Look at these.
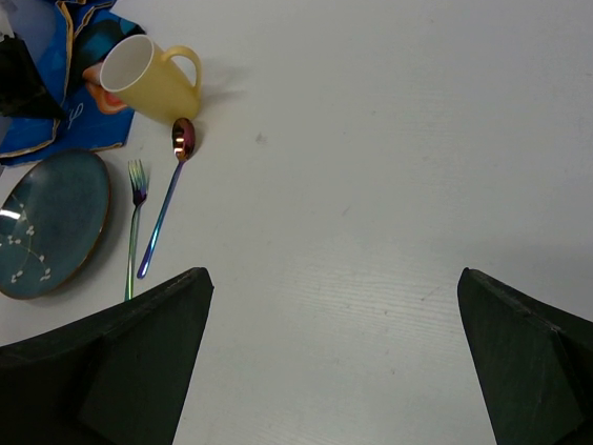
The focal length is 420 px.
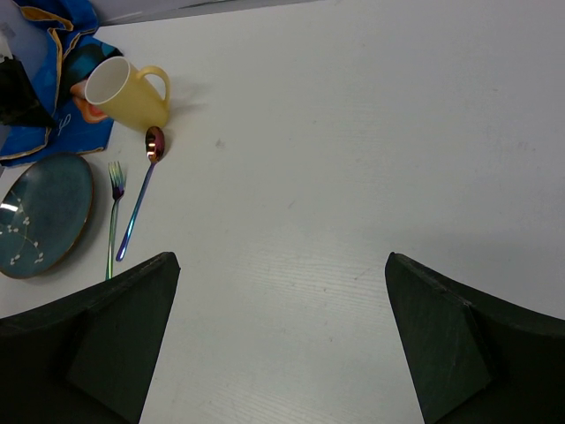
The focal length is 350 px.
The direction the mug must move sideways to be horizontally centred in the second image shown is right.
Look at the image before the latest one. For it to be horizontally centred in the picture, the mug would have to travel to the right.
